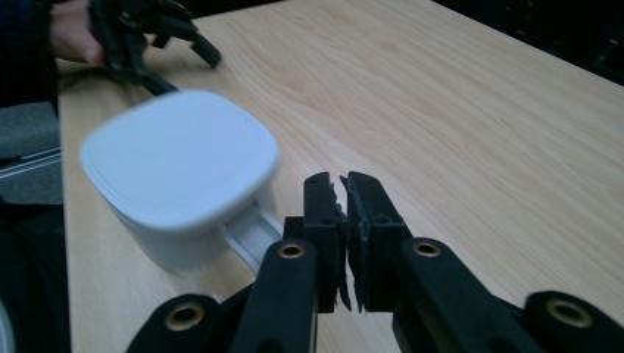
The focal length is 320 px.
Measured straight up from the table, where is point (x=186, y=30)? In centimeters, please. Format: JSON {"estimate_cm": 5}
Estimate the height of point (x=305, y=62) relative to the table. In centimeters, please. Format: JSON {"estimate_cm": 0}
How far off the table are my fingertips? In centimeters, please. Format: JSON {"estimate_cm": 12}
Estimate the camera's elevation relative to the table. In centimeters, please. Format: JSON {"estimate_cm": 21}
